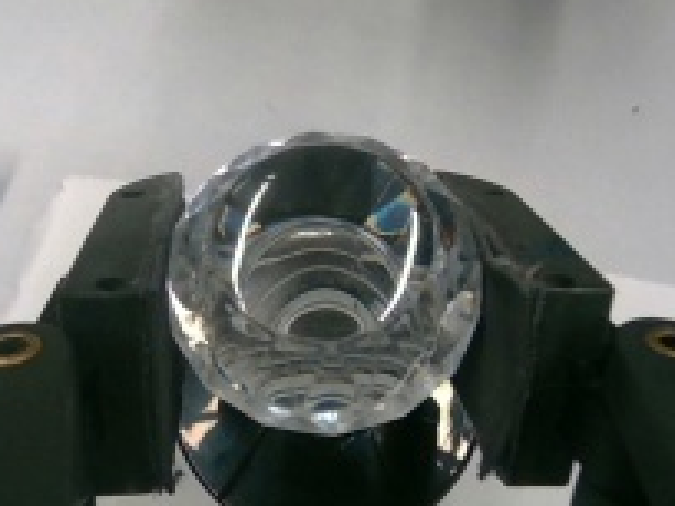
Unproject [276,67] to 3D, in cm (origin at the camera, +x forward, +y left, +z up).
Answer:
(19.6, 1.7, 5.0)

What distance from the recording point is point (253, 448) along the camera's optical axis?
0.10m

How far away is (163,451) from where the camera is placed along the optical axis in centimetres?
8.2

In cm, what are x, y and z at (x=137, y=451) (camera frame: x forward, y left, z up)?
(8.0, 2.3, -2.3)

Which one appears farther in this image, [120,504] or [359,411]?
[120,504]

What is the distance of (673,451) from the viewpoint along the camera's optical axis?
0.06m

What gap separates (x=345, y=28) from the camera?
0.666 ft

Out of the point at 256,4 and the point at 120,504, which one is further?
the point at 256,4

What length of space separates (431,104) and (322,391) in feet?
0.41

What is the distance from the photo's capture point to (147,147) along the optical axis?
182 millimetres

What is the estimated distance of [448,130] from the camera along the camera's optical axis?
0.617ft

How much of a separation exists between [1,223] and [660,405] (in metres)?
0.15

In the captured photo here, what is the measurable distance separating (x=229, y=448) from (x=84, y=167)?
4.04 inches

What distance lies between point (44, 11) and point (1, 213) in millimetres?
68

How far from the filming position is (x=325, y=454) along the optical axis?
10.2 cm

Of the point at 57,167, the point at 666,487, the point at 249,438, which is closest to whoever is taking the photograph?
the point at 666,487

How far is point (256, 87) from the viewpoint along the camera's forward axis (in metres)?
0.19

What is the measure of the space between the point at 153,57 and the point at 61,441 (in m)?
0.15

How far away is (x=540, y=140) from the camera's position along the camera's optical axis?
188 mm

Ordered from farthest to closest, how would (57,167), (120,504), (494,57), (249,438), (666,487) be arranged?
(494,57), (57,167), (120,504), (249,438), (666,487)

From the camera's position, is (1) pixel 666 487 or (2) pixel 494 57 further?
(2) pixel 494 57

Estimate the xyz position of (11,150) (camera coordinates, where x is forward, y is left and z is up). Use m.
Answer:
(0.180, 0.085, 0.027)

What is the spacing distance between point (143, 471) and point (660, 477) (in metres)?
0.05
